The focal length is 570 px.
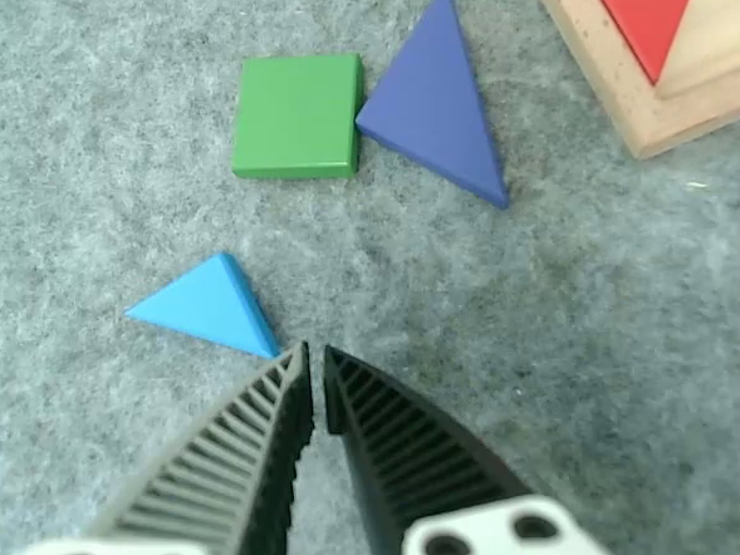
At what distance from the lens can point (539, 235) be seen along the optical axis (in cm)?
14.7

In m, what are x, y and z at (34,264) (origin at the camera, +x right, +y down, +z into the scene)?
(-0.100, -0.004, 0.168)

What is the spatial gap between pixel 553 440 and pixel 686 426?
0.030m

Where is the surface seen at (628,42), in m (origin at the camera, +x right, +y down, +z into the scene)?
(0.066, -0.060, 0.147)

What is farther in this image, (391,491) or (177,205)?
(177,205)

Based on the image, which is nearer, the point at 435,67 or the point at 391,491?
the point at 391,491

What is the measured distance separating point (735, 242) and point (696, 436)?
47mm

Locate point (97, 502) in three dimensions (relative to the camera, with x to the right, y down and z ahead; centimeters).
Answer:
(-7.2, 6.0, 15.2)

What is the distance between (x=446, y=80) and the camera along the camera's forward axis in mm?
155

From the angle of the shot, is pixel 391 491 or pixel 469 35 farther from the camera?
pixel 469 35

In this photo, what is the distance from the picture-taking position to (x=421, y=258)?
152 millimetres

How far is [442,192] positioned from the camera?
15.5 cm

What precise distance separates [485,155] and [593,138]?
0.095 feet

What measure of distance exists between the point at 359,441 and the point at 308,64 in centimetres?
11.1

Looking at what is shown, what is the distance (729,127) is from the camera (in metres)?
0.145

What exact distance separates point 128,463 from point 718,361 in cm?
14.9

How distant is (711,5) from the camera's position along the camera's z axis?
14.6 centimetres

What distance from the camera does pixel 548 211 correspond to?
14.8cm

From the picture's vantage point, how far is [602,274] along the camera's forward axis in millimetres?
144

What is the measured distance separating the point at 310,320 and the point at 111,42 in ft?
0.375

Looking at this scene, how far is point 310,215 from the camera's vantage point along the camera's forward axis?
159mm
